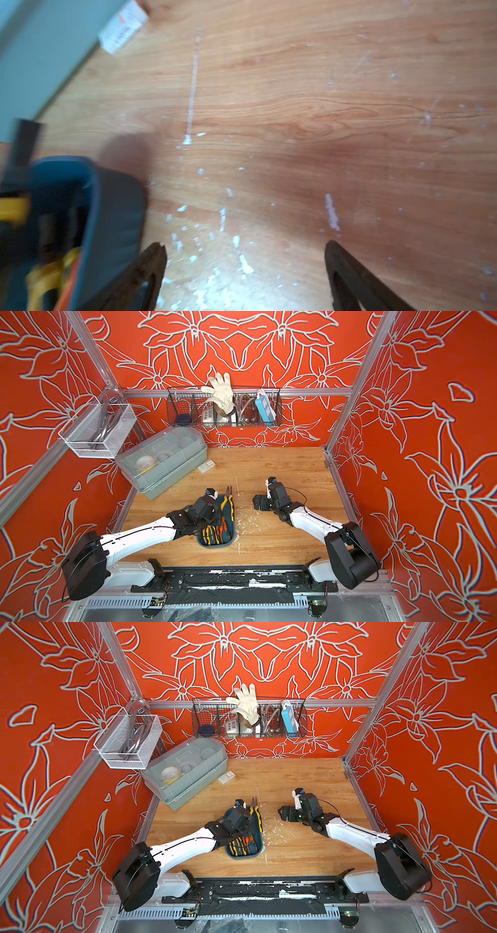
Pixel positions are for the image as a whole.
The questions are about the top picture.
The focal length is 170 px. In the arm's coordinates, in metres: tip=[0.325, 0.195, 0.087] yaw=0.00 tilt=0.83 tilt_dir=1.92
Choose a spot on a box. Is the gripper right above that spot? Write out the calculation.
Box: pixel (115, 204)
Going straight down, the gripper lands at: (272, 235)
Gap right in the image ≈ -0.146 m
Gap up in the image ≈ 0.024 m
Image right, in the arm's axes = (cos(yaw), sin(yaw)) = (cos(0.00), sin(0.00)) = (1.000, 0.000)
Image up, in the arm's axes = (-sin(yaw), cos(yaw)) = (0.000, 1.000)
Move = gap right × image right + gap up × image up = -0.146 × (1.000, 0.000) + 0.024 × (0.000, 1.000) = (-0.146, 0.024) m
Target = tip + move = (0.325, 0.195) + (-0.146, 0.024) = (0.179, 0.219) m
Length of the move = √((-0.146)² + 0.024²) = 0.148 m
Lined up (within 0.02 m)? 0.148 ≥ 0.02, so no
